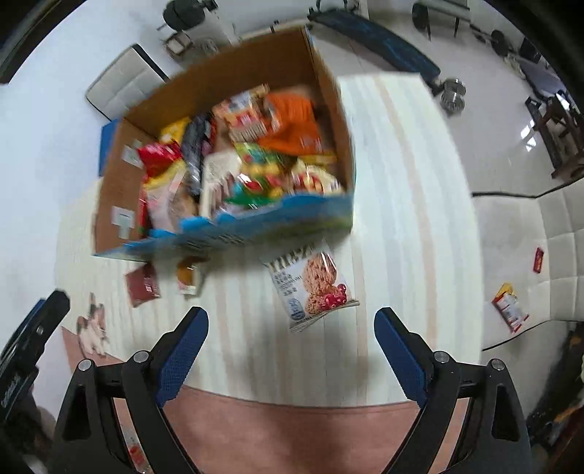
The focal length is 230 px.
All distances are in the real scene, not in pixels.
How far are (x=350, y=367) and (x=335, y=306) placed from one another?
0.08 m

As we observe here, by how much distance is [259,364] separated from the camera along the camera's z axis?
0.26m

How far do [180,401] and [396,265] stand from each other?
0.40m

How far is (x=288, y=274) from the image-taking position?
244 millimetres

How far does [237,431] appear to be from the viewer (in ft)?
0.85

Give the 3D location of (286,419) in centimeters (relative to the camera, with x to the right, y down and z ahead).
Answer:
(-0.5, 23.7, 24.3)

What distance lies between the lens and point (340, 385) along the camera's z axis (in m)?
0.23

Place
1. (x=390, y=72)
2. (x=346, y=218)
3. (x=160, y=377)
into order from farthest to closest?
1. (x=390, y=72)
2. (x=346, y=218)
3. (x=160, y=377)

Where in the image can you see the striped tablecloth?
(402,182)

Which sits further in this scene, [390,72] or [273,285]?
[390,72]

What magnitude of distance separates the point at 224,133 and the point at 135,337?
1.324 ft

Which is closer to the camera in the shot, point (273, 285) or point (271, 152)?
point (271, 152)

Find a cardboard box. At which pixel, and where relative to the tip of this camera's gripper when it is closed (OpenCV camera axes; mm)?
(256, 66), offset (-50, -295, 112)

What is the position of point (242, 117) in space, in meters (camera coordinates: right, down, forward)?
(-0.059, -0.162, 0.243)

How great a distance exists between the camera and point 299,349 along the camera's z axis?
251mm

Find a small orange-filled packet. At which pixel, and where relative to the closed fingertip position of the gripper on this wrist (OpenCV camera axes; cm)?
[188, 277], offset (-13.6, 0.4, 14.6)

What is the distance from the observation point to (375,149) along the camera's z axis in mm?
252

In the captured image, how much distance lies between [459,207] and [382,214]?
105mm

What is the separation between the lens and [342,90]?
27.4cm

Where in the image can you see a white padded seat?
[529, 255]

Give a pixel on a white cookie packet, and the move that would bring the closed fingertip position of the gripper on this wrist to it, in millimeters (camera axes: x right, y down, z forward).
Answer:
(314, 284), offset (24, 3, 104)

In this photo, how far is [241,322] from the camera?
27.4 cm

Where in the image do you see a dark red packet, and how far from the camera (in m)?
[143,285], 0.322 m
